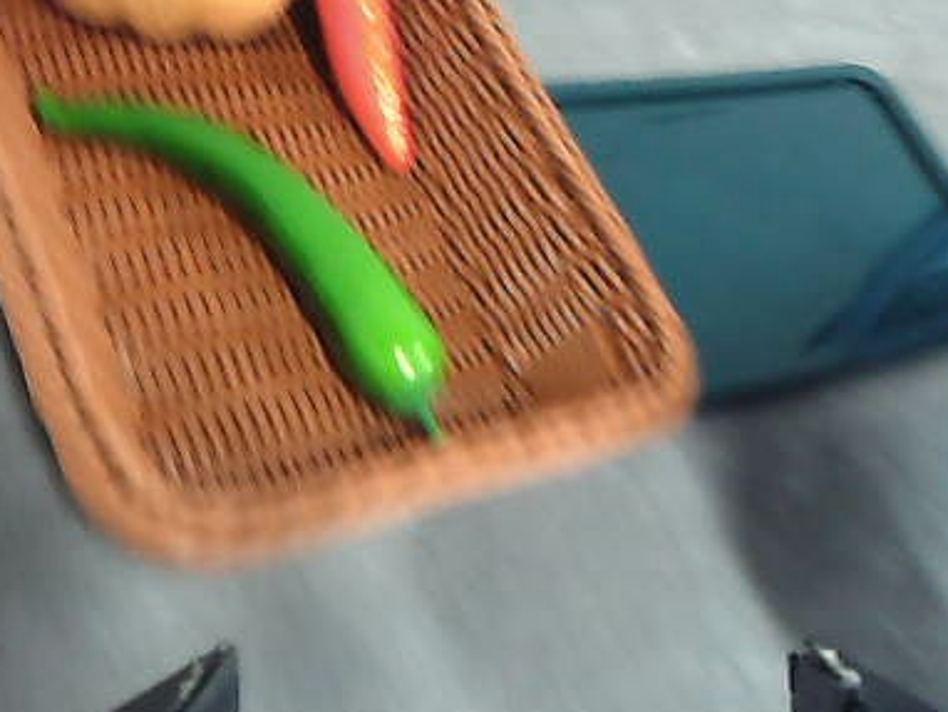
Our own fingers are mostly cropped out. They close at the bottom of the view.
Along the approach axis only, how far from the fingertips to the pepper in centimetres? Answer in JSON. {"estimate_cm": 24.4}
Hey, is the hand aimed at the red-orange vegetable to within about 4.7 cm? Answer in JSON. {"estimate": false}
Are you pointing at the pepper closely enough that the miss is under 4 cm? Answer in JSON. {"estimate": false}
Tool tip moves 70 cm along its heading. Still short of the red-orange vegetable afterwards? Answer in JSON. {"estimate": false}
